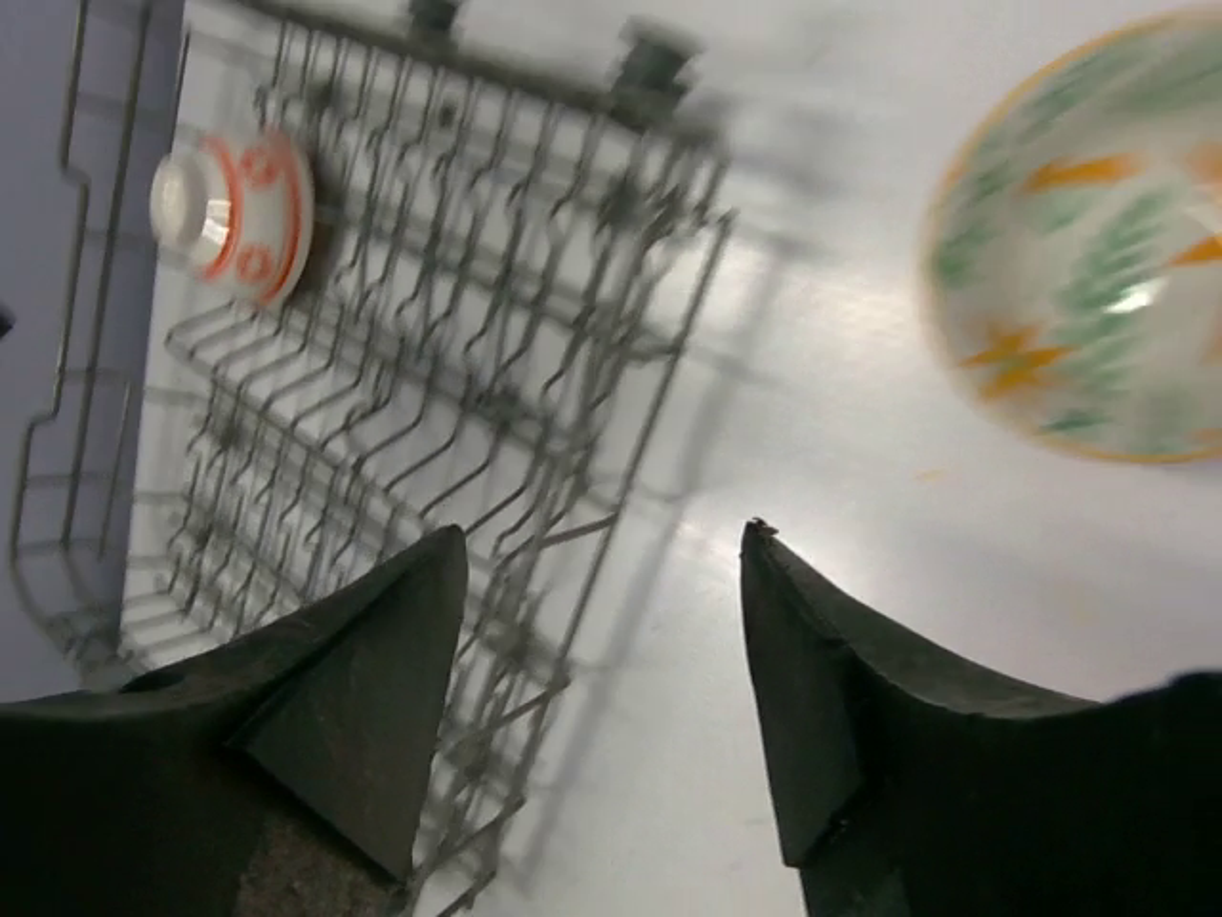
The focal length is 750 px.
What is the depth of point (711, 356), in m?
0.35
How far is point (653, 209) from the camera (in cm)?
35.3
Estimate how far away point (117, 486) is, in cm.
65.0
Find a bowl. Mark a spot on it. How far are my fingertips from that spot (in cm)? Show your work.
Where the fingertips would meet: at (598, 547), depth ≈ 14.9 cm
Bowl: at (1075, 243), depth ≈ 24.8 cm
Ahead = object depth − fingertip depth = 24.8 − 14.9 = 9.9 cm
Right of the fingertips ≈ 15.5 cm
Down from the fingertips ≈ -8.9 cm
Total distance = √(ahead² + right² + down²) = √(9.9² + 15.5² + (-8.9)²) = 20.4 cm
